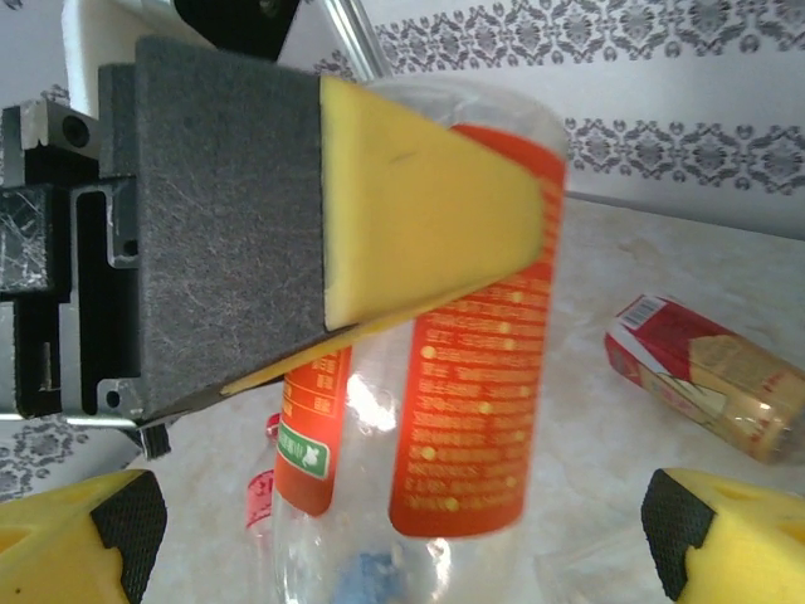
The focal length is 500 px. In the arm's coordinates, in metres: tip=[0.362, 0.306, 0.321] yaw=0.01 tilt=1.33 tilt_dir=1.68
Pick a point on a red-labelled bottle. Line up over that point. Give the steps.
Red-labelled bottle: pixel (262, 501)
Going straight down, the gripper lands at: (406, 494)
Error right in the image ≈ -0.237 m
Error up in the image ≈ 0.166 m
Image right, in the arm's axes = (cos(yaw), sin(yaw)) = (cos(0.01), sin(0.01)) = (1.000, 0.010)
Image up, in the arm's axes = (-sin(yaw), cos(yaw)) = (-0.010, 1.000)
Move = error right × image right + error up × image up = -0.237 × (1.000, 0.010) + 0.166 × (-0.010, 1.000) = (-0.239, 0.164) m
Goal = tip + move = (0.362, 0.306) + (-0.239, 0.164) = (0.123, 0.470) m
Length of the move = √((-0.239)² + 0.164²) = 0.290 m
Lined up already (within 0.02 m)? 0.290 ≥ 0.02, so no
